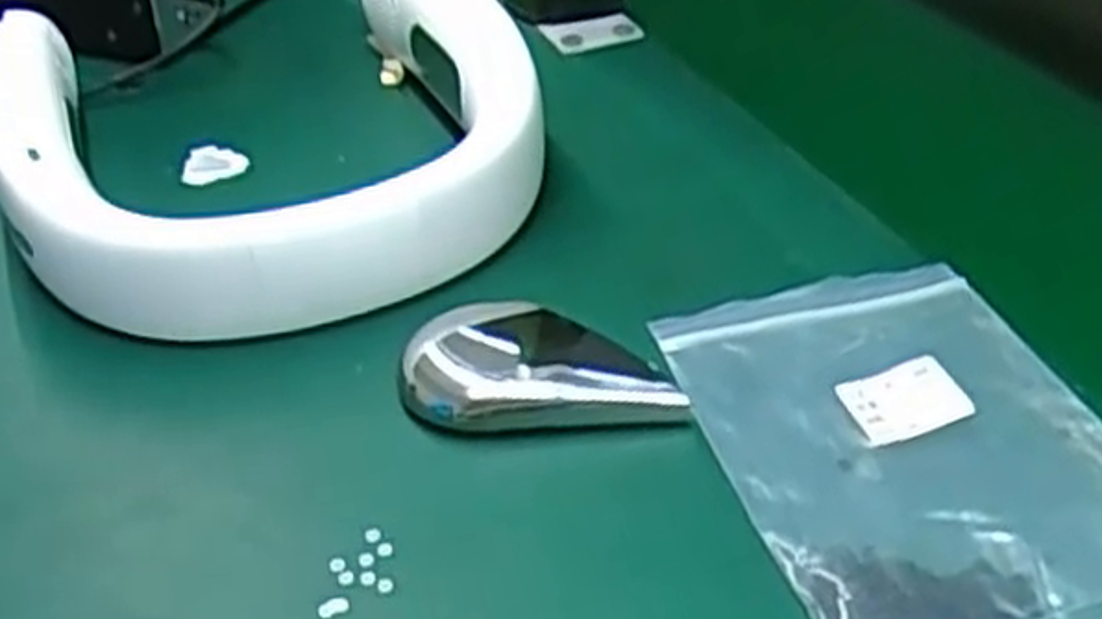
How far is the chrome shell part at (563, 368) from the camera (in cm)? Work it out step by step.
Edge pixels: (401, 402), (677, 386)
Actual size ≈ 8.2 cm
Apparent size = √((677 - 401)² + (402 - 386)²) = 276 px
Focal length ≈ 1320 px
Depth = focal length · actual size / apparent size = 1320 · 8.2 / 276 = 39.2 cm
